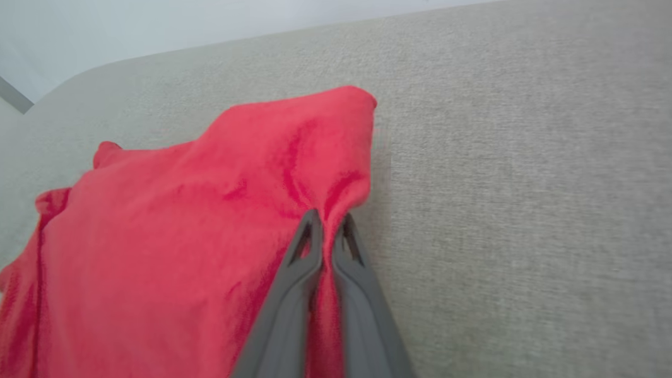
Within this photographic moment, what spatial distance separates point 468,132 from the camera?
0.578 feet

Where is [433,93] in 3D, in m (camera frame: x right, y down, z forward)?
(0.063, -0.062, 0.204)

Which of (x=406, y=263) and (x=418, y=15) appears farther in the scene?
(x=418, y=15)

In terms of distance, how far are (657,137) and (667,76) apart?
5.0 cm

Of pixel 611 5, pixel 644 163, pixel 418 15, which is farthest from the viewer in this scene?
pixel 418 15

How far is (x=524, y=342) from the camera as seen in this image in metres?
0.114

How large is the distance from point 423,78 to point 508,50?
0.192 ft

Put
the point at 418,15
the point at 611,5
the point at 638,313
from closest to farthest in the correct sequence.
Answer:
the point at 638,313 → the point at 611,5 → the point at 418,15

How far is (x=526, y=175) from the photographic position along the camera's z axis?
0.494ft

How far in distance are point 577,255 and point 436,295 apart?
59mm

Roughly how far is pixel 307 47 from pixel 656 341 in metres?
0.312

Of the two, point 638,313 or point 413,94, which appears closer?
point 638,313

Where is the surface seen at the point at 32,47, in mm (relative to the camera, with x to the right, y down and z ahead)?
(-836, -391, 810)

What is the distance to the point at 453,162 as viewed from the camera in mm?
167

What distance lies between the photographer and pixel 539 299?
12.0cm

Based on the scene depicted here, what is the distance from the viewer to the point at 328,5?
55.1 cm

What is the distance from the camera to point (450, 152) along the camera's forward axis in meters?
0.171

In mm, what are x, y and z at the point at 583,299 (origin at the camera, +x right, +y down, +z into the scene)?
(94, 42, 116)

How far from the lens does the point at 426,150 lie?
0.177m

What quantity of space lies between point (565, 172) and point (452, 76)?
0.097 m

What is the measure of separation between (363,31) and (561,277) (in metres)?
0.262

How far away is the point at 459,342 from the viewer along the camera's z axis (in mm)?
120
